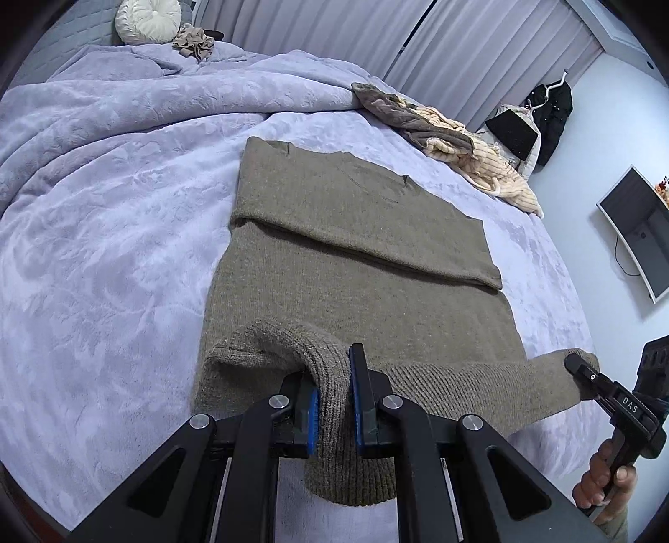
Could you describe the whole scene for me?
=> An olive-brown knitted top lies partly folded on a bed with a lavender cover, with black gripper jaws at one of its sleeves. A hand on the right holds another black gripper at the end of the fabric. Behind the bed are pale curtains, and a dark screen and some hanging items are on the wall to the right.
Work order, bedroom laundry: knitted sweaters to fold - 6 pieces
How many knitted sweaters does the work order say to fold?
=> 6 pieces
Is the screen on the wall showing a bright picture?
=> No, the screen is dark.
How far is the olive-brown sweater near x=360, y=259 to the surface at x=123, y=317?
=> 24.3 cm.
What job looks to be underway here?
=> Folding a sweater
